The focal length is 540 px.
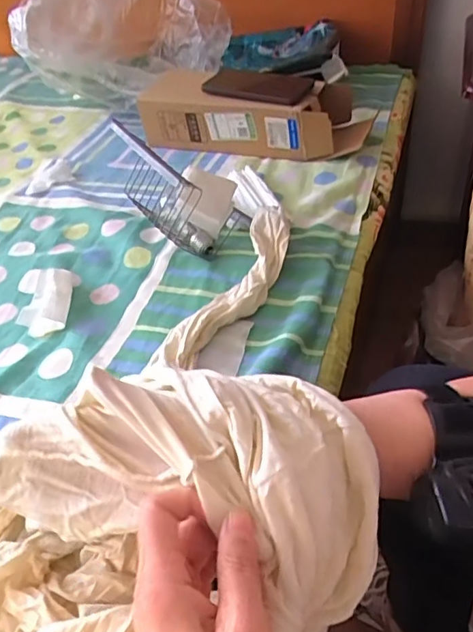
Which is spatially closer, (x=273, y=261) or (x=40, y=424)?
(x=40, y=424)

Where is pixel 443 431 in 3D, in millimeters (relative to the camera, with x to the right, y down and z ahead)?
(124, 69, 329)

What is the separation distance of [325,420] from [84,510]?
0.486 ft

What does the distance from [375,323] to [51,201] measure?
785mm

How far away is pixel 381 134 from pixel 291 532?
0.73 metres

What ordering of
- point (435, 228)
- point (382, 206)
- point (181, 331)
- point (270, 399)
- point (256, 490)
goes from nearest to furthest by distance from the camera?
point (256, 490) → point (270, 399) → point (181, 331) → point (382, 206) → point (435, 228)

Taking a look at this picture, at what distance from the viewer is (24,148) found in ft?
3.19

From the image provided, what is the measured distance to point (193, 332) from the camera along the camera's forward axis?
1.764ft

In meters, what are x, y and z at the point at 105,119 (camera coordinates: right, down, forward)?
(-0.242, -0.365, 1.003)

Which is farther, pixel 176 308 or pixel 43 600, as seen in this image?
pixel 176 308

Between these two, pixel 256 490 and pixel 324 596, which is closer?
pixel 256 490

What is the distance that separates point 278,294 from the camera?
60.9 cm

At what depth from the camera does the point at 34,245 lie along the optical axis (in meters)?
0.72

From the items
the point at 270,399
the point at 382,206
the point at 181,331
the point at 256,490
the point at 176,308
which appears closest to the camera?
the point at 256,490

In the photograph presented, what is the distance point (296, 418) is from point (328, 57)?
730 mm

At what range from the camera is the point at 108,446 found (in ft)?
1.04

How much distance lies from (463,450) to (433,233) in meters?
1.16

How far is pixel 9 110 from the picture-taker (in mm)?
1105

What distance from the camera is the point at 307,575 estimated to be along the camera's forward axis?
0.954 ft

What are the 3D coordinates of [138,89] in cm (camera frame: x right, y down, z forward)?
(-16.7, -38.5, 91.8)

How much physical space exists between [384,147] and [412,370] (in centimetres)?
48.5

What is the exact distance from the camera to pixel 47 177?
0.84 m

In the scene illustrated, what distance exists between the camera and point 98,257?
0.68 m
